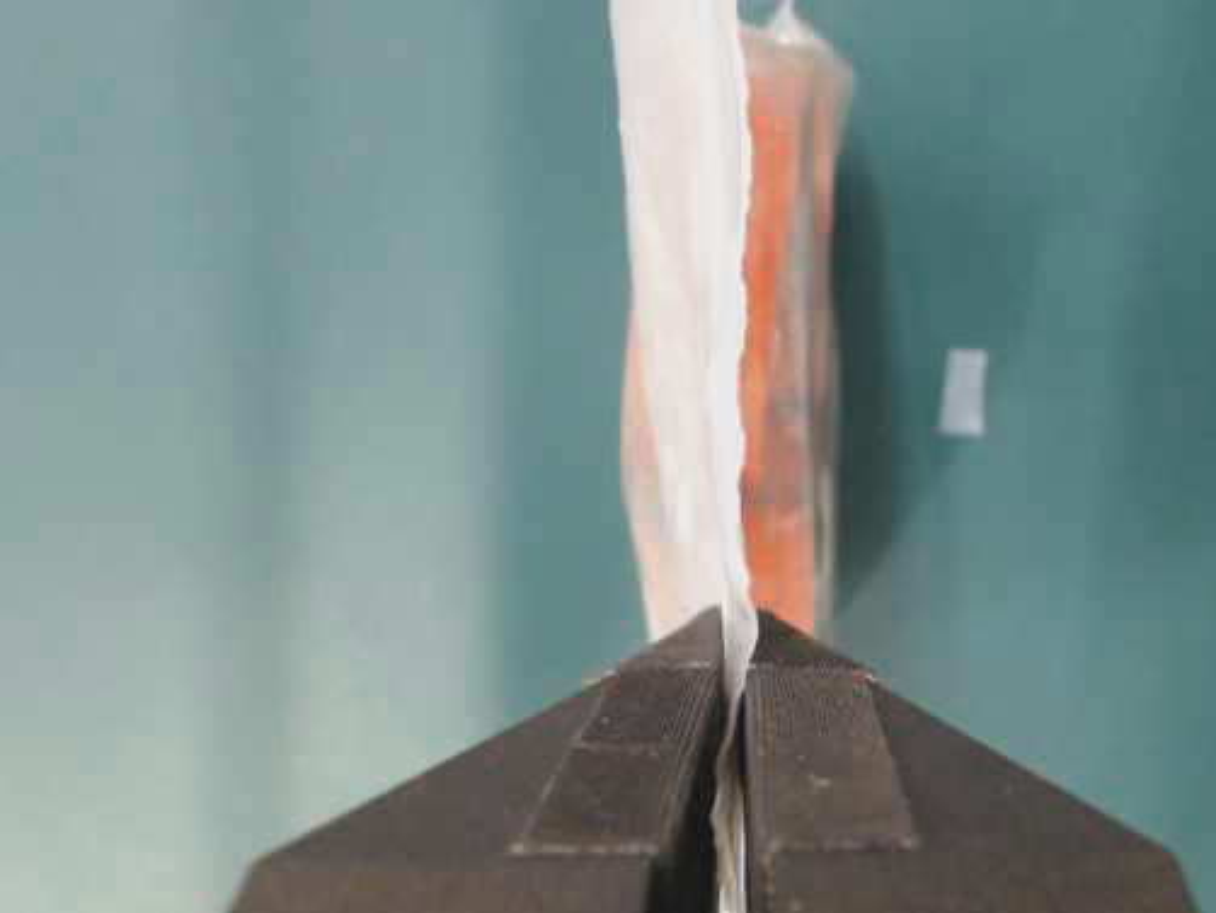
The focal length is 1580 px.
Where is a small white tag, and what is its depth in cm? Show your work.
Location: (960, 417)
Edge pixels: (960, 433), (967, 349)
Apparent span = sqrt((967 - 960)**2 + (433 - 349)**2) = 84 px
Physical span ~ 1.8 cm
Distance = focal length * physical span / apparent span = 1580 * 1.8 / 84 = 33.9 cm
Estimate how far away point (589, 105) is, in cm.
31.2
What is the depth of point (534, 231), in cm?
32.1
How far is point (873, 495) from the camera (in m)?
0.342
